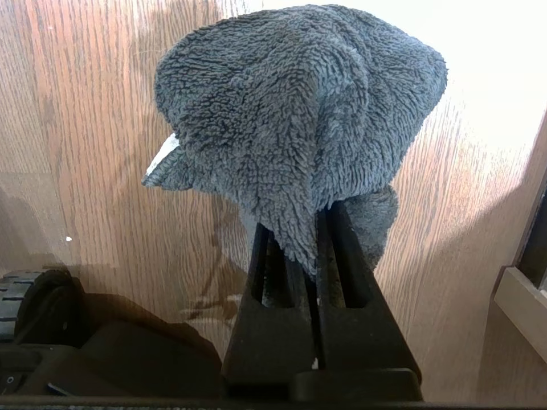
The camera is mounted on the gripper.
Question: Which one is more distant from the lens: the spot at pixel (535,90) or the spot at pixel (77,298)?
1: the spot at pixel (535,90) 2: the spot at pixel (77,298)
Answer: 2

Question: What is the distance between the camera and the spot at pixel (73,107)?
1: 446 millimeters 2: 2020 millimeters 3: 949 millimeters
Answer: 1

Question: Given the spot at pixel (450,316) and the spot at pixel (499,173), return the one closer to the camera.
1: the spot at pixel (450,316) 2: the spot at pixel (499,173)
Answer: 2

Question: what depth is the spot at pixel (178,281) at
1: 2231 millimeters 2: 1114 millimeters 3: 556 millimeters 4: 4469 millimeters
Answer: 3

